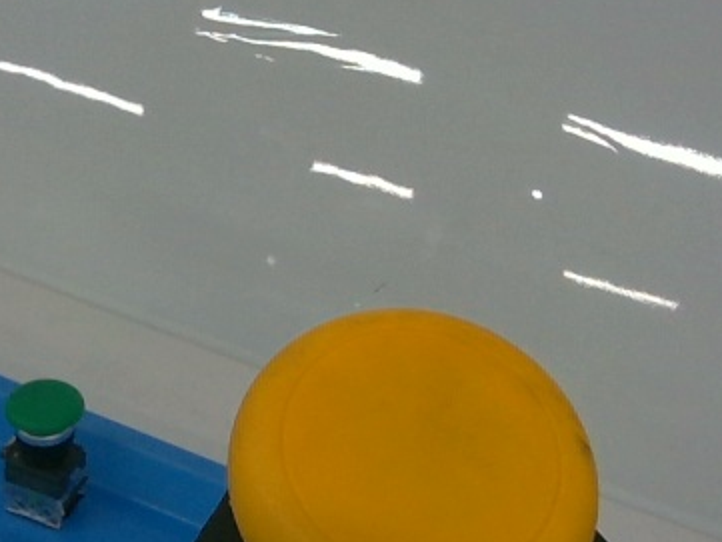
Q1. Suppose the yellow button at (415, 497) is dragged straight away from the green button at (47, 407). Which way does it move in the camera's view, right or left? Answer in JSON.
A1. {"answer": "right"}

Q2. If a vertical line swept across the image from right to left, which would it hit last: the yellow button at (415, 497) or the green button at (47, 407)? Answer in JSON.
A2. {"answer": "the green button"}

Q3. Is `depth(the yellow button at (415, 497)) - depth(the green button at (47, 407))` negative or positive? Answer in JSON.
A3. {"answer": "negative"}

